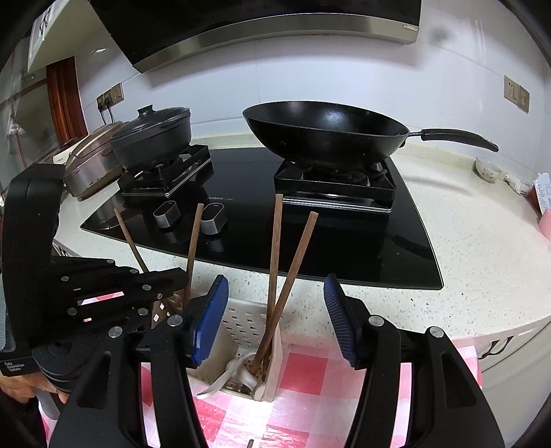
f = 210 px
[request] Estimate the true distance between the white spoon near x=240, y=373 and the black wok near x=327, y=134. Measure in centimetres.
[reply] about 28.6 cm
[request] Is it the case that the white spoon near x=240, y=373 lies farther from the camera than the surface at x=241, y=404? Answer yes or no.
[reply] no
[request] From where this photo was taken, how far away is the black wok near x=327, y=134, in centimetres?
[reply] about 23.7 cm
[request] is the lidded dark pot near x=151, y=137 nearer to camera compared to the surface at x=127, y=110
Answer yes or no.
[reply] yes
